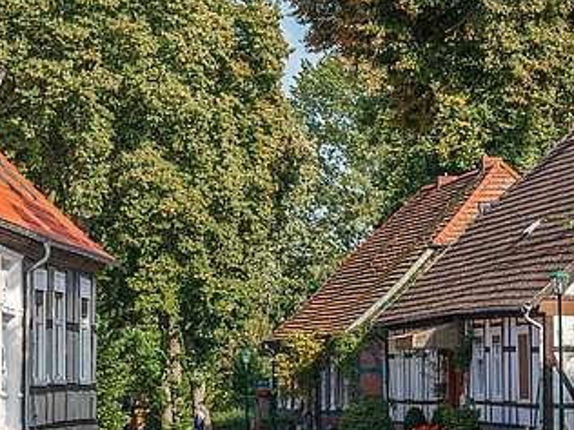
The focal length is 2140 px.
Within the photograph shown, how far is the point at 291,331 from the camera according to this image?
63.8 meters

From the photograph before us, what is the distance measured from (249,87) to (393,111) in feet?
33.7

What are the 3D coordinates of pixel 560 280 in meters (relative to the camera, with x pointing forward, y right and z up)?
(40.12, 5.15, -1.24)

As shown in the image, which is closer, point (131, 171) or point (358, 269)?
point (131, 171)

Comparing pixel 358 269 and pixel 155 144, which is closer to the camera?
pixel 155 144

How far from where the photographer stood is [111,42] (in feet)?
165

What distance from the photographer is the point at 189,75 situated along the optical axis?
51.9 meters

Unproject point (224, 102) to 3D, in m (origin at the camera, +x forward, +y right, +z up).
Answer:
(53.64, -1.57, 2.82)

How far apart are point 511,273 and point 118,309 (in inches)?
540

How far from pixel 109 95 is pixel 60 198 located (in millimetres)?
3330

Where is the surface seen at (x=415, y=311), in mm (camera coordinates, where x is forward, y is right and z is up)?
(52245, 3133, -2358)

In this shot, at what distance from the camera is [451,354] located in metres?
52.3

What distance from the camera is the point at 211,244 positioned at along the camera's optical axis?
5506 centimetres

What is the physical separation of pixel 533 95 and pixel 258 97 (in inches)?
494

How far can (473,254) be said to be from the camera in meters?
50.6

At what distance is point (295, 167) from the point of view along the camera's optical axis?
196 ft

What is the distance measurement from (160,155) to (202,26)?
3.29 metres

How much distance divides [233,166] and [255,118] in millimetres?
2477

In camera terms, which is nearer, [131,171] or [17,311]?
[17,311]

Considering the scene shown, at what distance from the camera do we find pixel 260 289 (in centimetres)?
5929

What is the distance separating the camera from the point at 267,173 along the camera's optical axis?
186 ft

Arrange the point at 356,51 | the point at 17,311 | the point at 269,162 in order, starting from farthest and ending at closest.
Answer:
the point at 269,162 > the point at 356,51 > the point at 17,311

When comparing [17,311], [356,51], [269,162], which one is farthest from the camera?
[269,162]
